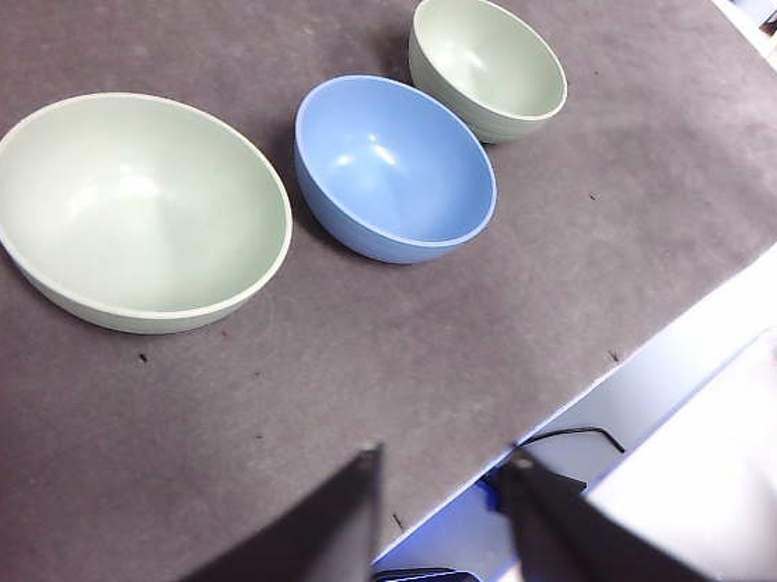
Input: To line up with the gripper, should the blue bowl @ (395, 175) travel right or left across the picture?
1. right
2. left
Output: 1. right
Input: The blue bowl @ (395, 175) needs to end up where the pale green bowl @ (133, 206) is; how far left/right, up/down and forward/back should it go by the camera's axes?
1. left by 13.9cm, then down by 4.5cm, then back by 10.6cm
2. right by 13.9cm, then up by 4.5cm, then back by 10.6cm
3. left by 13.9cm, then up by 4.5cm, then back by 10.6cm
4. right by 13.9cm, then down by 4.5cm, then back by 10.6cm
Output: 1. left by 13.9cm, then down by 4.5cm, then back by 10.6cm
